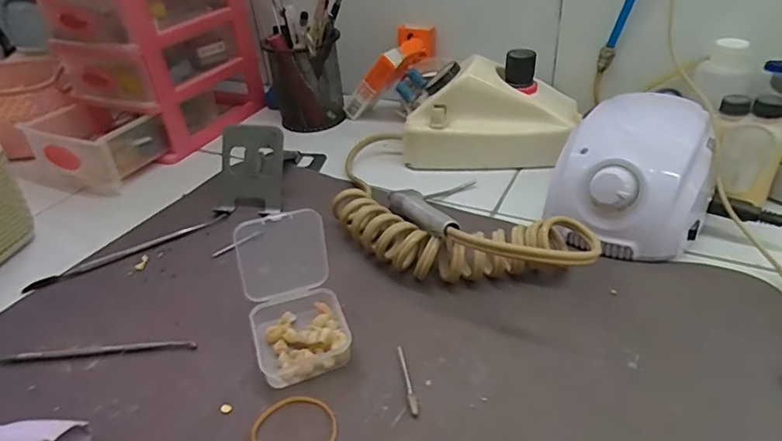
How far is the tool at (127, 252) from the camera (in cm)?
41.3
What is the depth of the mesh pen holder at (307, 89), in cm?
59.9
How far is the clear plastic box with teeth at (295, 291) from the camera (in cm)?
30.5
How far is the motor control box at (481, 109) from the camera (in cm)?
48.4
